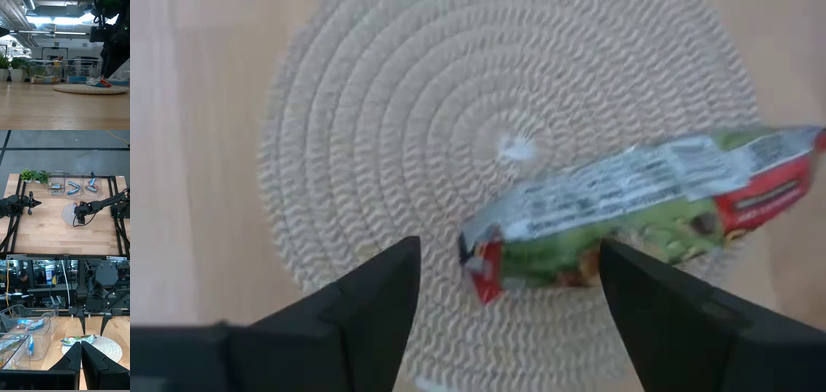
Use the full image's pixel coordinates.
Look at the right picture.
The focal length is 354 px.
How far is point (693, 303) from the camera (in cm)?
6.5
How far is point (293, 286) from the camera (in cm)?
14.7
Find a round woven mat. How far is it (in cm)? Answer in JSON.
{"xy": [402, 141], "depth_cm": 14.7}
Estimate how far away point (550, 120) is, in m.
0.148
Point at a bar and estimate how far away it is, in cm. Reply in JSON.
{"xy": [641, 201], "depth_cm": 12.3}
